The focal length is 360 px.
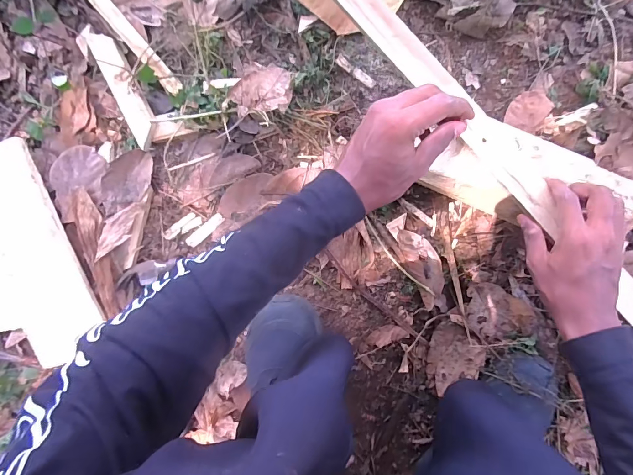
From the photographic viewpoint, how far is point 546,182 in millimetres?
358

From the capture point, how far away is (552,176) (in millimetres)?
362

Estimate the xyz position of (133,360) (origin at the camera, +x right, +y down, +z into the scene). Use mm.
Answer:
(-123, 83, 262)

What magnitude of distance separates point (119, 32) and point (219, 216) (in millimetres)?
263

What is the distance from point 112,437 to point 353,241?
327mm

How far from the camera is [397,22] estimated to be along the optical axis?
38.7cm

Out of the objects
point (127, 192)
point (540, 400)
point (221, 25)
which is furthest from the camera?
point (127, 192)

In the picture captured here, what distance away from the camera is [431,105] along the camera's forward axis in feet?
0.899

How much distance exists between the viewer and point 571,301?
31.4cm

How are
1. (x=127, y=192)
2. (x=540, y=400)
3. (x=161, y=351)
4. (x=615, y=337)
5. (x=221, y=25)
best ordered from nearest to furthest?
(x=161, y=351) → (x=615, y=337) → (x=540, y=400) → (x=221, y=25) → (x=127, y=192)

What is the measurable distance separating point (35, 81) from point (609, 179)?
28.90 inches

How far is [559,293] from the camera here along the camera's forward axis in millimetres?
322

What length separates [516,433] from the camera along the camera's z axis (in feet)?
0.934

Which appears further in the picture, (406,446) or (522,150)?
(406,446)

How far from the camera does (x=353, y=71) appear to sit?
45.4cm

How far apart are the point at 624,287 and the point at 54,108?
0.735 meters

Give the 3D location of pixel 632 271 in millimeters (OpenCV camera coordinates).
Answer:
(396, 42, 417)

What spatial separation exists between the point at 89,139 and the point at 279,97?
0.279m

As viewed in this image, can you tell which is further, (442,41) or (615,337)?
(442,41)

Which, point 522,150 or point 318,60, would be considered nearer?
point 522,150

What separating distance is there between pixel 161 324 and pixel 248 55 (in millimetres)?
360

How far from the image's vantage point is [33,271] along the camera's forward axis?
0.552 meters

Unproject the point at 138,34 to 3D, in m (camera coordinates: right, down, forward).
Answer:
(-0.227, -0.262, 0.497)
